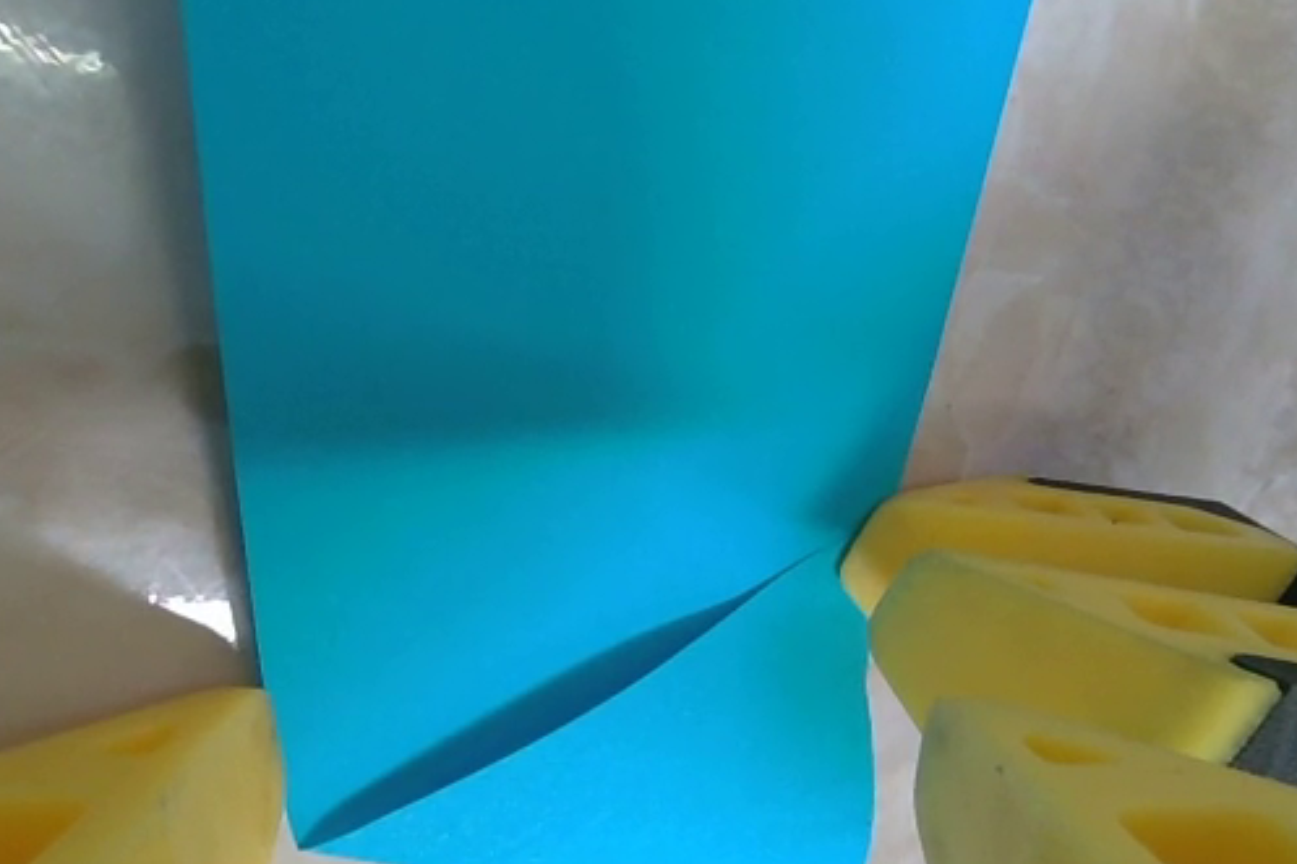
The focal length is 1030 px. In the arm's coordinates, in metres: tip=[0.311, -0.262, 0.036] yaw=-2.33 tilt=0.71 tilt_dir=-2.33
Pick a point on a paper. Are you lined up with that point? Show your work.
Paper: pixel (611, 257)
Where the gripper would land if lowered vertically: (481, 635)
Offset right in the picture: about 0.017 m
Offset up in the picture: about 0.038 m
Picture right, in the arm's axes = (cos(yaw), sin(yaw)) = (cos(-2.33), sin(-2.33)) = (-0.688, -0.725)
Picture up, in the arm's axes = (-sin(yaw), cos(yaw)) = (0.725, -0.688)
Move = offset right * picture right + offset up * picture up = 0.017 * (-0.688, -0.725) + 0.038 * (0.725, -0.688) = (0.016, -0.038) m
Goal = tip + move = (0.311, -0.262) + (0.016, -0.038) = (0.327, -0.300) m
Distance to move = sqrt(0.016^2 + (-0.038)^2) = 0.041 m
Lined up (within 0.02 m)? 0.041 >= 0.02, so no
